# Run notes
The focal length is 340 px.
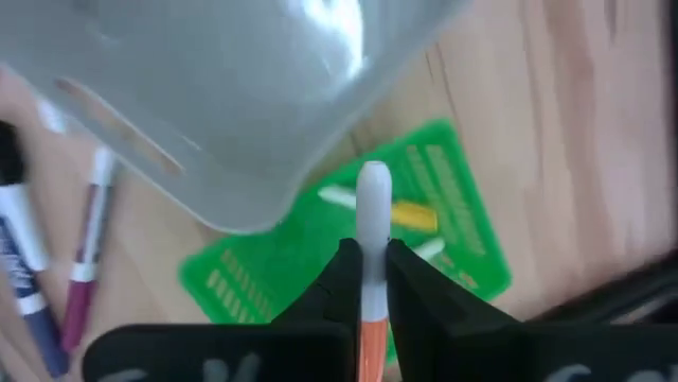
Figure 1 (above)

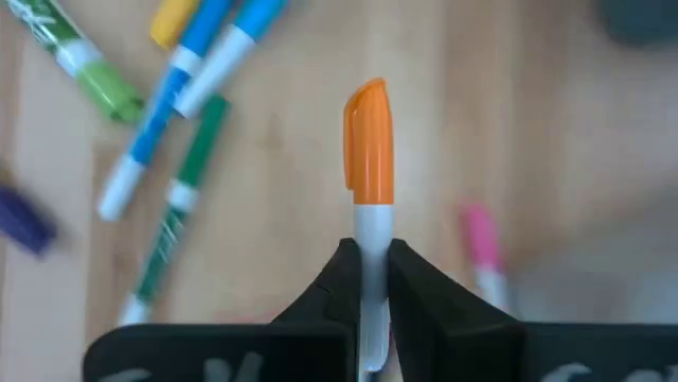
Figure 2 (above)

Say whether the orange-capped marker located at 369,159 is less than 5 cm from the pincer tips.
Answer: Yes
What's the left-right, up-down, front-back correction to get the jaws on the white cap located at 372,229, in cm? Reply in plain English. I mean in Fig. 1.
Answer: Relative to the jaws and in their own frame, the white cap located at 372,229 is 0.1 cm to the left, 1.2 cm up and 0.8 cm back.
